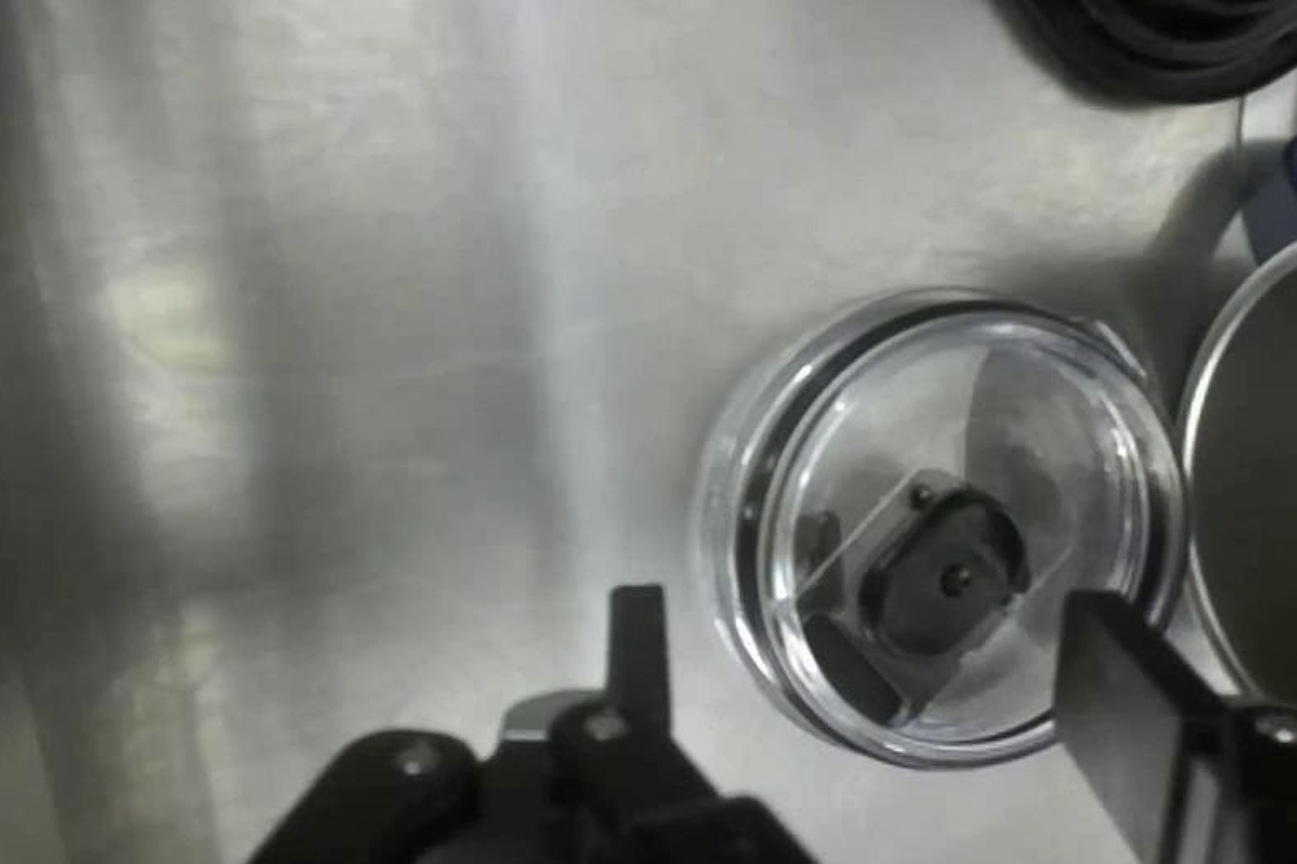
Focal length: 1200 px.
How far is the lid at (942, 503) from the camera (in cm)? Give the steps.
Real span ≈ 8.0 cm
Edges: (942, 294), (942, 764)
Span in the image = 764 - 294 = 470 px
Distance from the camera = focal length * real span / span in the image = 1200 * 8.0 / 470 = 20.4 cm
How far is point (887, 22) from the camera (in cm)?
20.1
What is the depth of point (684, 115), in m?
0.198
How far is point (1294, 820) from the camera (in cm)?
10.1
